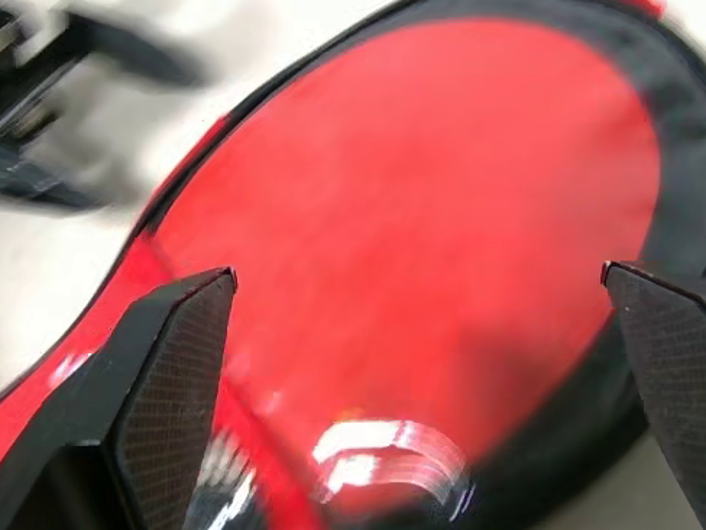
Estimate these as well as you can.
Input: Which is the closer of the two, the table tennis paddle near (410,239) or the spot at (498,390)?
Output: the spot at (498,390)
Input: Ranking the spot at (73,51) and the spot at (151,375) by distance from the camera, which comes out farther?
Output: the spot at (73,51)
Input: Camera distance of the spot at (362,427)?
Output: 13.9 cm
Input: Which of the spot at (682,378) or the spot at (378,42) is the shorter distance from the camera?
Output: the spot at (682,378)
